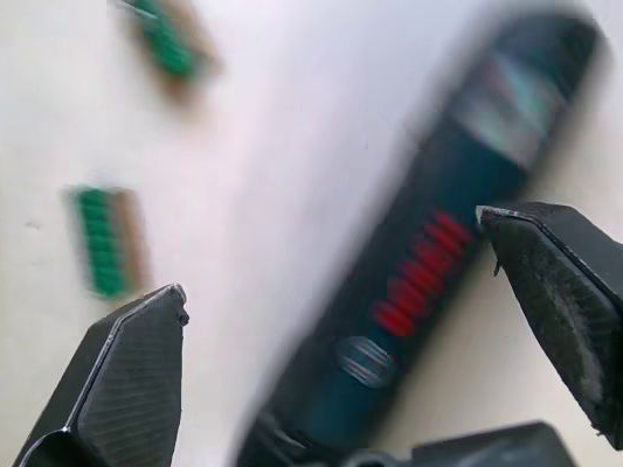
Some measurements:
Is the screwdriver at x=434, y=256 or is point x=304, y=89 the farther one from the camera? point x=304, y=89
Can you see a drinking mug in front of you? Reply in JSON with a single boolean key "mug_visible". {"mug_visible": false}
Any idea how far point x=390, y=307 is from the screwdriver at x=434, y=256 (inches)? 0.8 inches
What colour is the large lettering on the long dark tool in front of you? The large lettering is red.
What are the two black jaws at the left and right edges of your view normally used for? They are used for gripping and holding objects.
